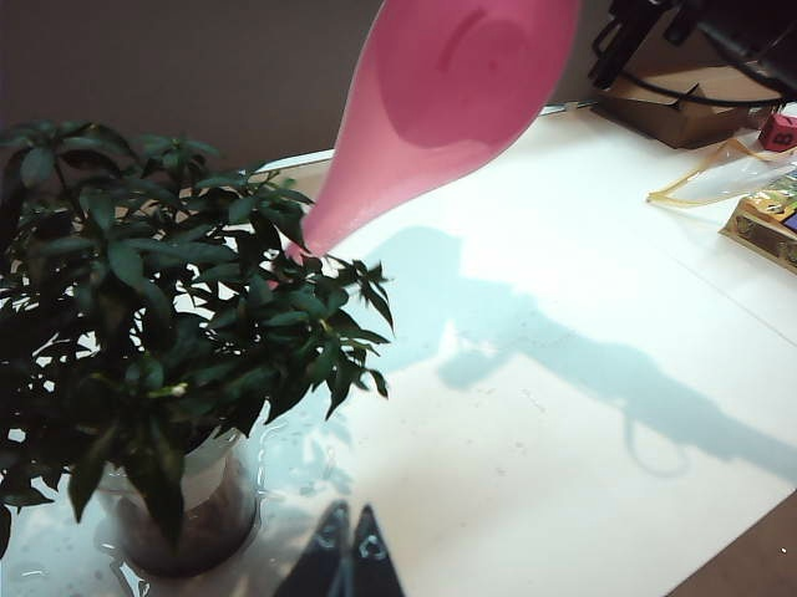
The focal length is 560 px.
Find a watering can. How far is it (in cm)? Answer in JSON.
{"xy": [448, 87], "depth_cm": 36.9}
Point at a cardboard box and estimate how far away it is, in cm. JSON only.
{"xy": [685, 112], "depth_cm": 97.3}
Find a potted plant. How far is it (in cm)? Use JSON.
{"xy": [163, 312], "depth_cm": 20.5}
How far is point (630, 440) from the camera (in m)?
0.543
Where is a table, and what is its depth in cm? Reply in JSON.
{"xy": [561, 473], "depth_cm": 51.0}
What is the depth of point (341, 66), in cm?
77.4
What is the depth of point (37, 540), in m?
0.427
